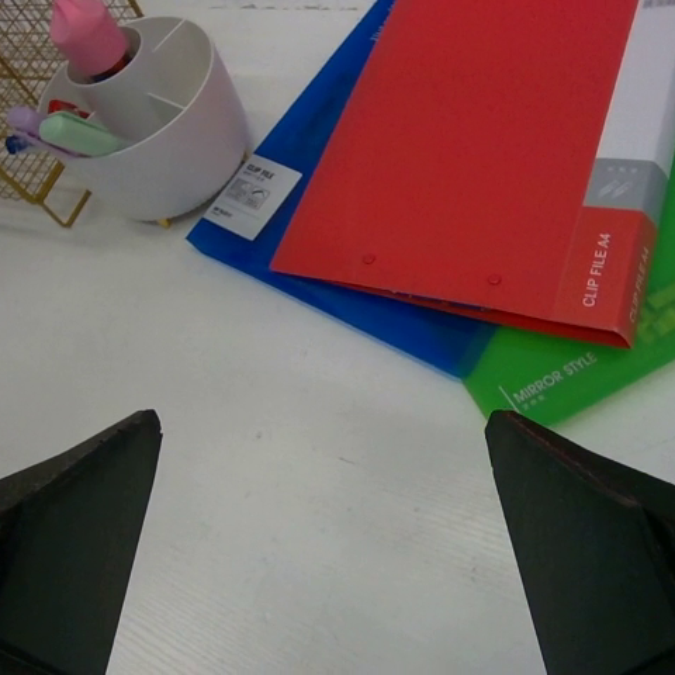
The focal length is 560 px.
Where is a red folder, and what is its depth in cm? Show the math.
Position in the image: (460, 193)
Edge pixels: (346, 109), (665, 179)
Apparent span = √((665 − 346)² + (179 − 109)²) = 327 px
Real span ≈ 24.3 cm
Depth = focal length × real span / apparent span = 560 × 24.3 / 327 = 41.6 cm
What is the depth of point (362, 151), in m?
0.433
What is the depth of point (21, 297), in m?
0.477
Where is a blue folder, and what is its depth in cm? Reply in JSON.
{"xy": [445, 341], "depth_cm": 35.7}
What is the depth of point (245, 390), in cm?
38.2
